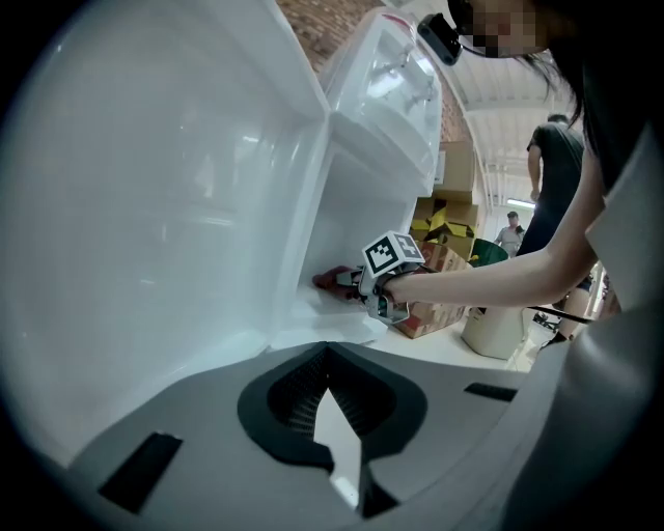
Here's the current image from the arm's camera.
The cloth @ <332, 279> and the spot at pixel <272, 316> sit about 21.8 centimeters from each other.
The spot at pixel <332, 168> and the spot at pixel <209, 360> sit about 35.0 centimeters from each other.
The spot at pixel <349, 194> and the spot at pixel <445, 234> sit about 45.5 centimeters from each other.
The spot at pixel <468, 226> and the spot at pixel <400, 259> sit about 52.2 centimeters from each other.
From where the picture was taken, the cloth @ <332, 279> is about 39.6 centimeters away.
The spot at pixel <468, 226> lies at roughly 50.1 centimeters from the camera.
